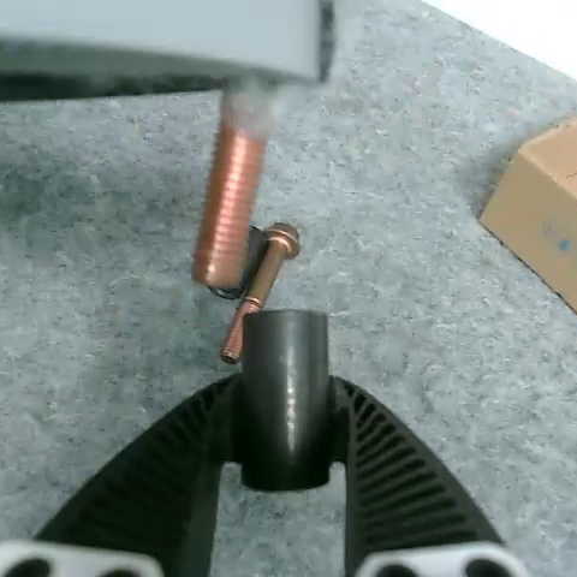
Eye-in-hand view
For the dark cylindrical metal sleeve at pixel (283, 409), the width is 2.0 cm.
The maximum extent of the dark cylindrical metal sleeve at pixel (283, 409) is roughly 3.6 cm.
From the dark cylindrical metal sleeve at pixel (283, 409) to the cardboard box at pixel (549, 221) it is 20.3 cm.
